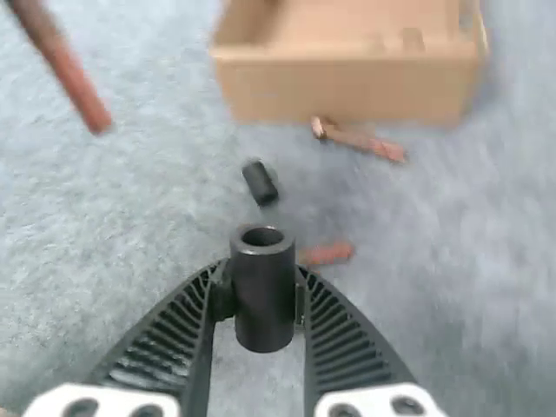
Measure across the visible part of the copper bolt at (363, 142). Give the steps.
Physical span ~ 7.5 cm
Opposite edges: (311, 125), (404, 156)
Span in the image = sqrt((404 - 311)**2 + (156 - 125)**2) = 98 px
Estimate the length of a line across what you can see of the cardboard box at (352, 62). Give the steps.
Physical span ~ 18.5 cm
Opposite edges: (215, 62), (483, 62)
Span in the image = 483 - 215 = 268 px
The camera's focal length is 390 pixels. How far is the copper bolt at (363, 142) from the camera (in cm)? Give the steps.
Depth = focal length * physical span / span in the image = 390 * 7.5 / 98 = 29.8 cm
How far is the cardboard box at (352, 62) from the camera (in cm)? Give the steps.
Depth = focal length * physical span / span in the image = 390 * 18.5 / 268 = 26.9 cm
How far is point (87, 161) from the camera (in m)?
0.344
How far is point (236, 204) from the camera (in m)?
0.298
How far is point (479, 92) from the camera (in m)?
0.323
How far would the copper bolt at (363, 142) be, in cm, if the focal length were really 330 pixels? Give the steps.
Depth = focal length * physical span / span in the image = 330 * 7.5 / 98 = 25.3 cm
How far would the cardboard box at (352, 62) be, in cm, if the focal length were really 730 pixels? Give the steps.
Depth = focal length * physical span / span in the image = 730 * 18.5 / 268 = 50.4 cm
